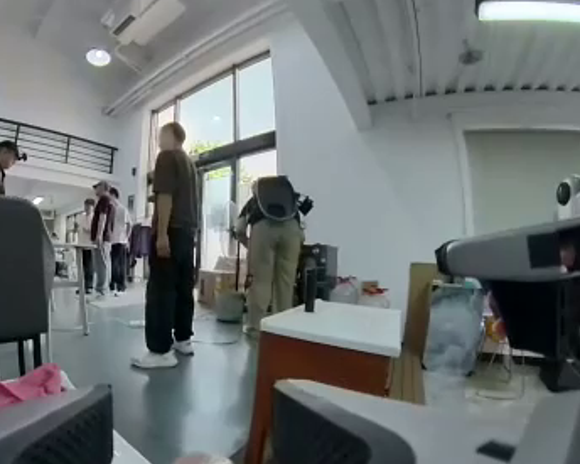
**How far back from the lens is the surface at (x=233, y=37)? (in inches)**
approximately 167.7 inches

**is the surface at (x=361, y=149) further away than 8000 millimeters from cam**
no

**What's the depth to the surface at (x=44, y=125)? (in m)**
approximately 3.739 meters

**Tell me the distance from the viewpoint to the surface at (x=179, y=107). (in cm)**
approximately 545.5 centimeters

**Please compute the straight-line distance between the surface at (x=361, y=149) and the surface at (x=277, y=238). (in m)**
approximately 2.060 meters

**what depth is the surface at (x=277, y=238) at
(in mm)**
approximately 2127 millimeters

